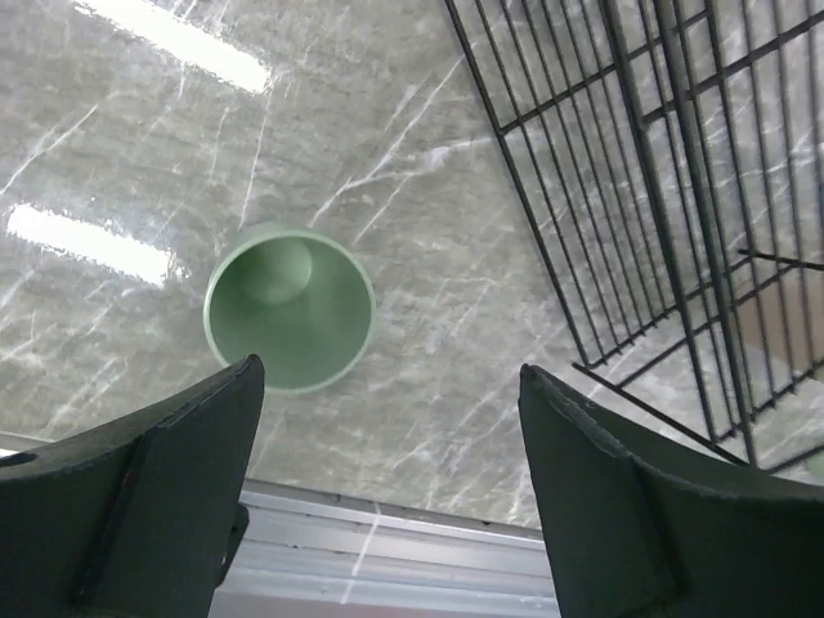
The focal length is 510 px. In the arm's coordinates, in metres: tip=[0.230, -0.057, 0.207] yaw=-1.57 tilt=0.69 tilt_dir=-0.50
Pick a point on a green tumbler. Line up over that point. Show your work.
Green tumbler: pixel (290, 296)
Where the gripper would land: (290, 257)
Error right in the picture ≈ -0.001 m
Error up in the picture ≈ -0.026 m
Picture right, in the arm's axes = (cos(yaw), sin(yaw)) = (cos(-1.57), sin(-1.57)) = (0.001, -1.000)
Picture up, in the arm's axes = (-sin(yaw), cos(yaw)) = (1.000, 0.001)
Move = error right × picture right + error up × picture up = -0.001 × (0.001, -1.000) + (-0.026) × (1.000, 0.001) = (-0.026, 0.001) m
Goal = tip + move = (0.230, -0.057) + (-0.026, 0.001) = (0.204, -0.056) m
Distance to move = √((-0.026)² + 0.001²) = 0.026 m
Lined up before moving (within 0.02 m)? 0.026 ≥ 0.02, so no
